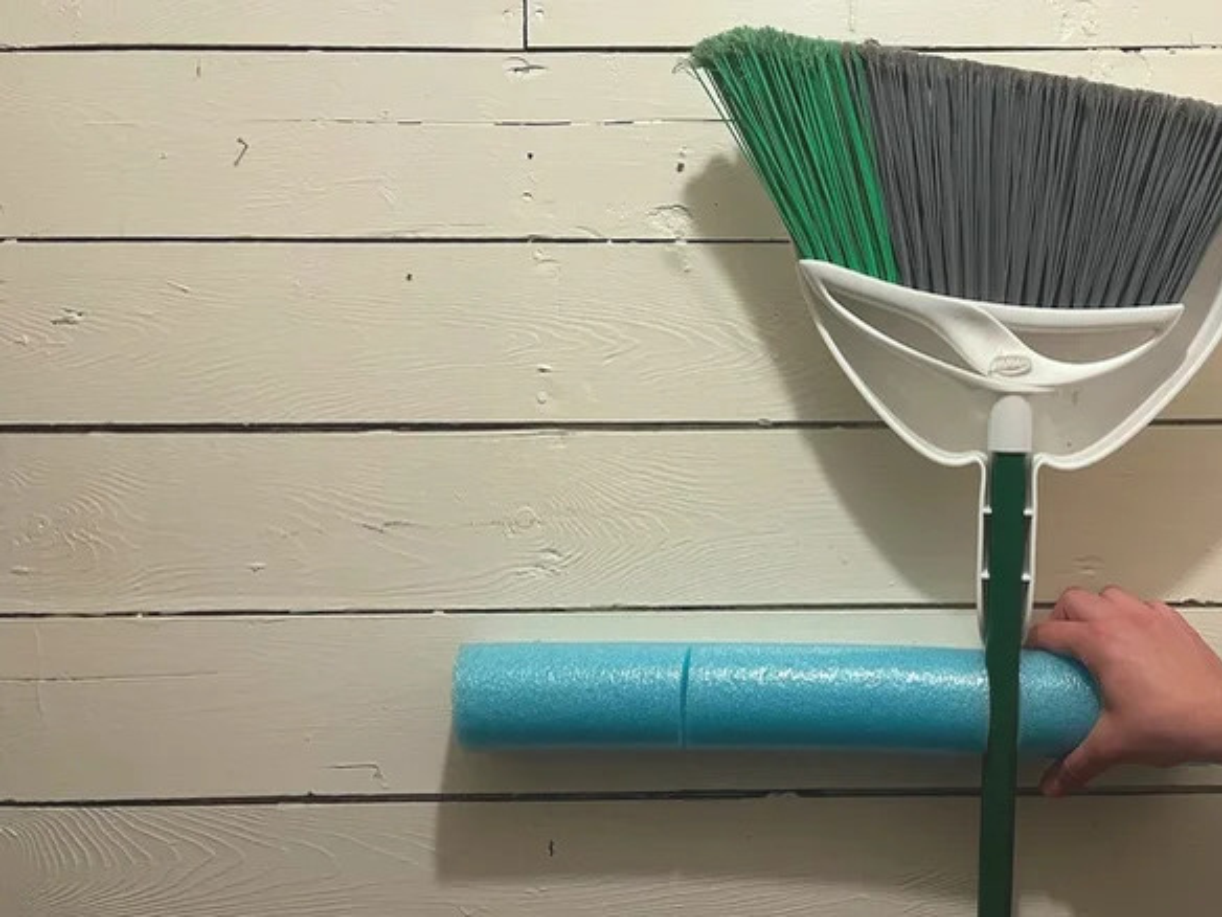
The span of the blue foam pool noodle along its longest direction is 38.4cm.
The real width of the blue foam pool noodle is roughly 6.0cm.
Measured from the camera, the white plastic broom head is 109.2cm away.
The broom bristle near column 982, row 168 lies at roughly 109.3cm from the camera.
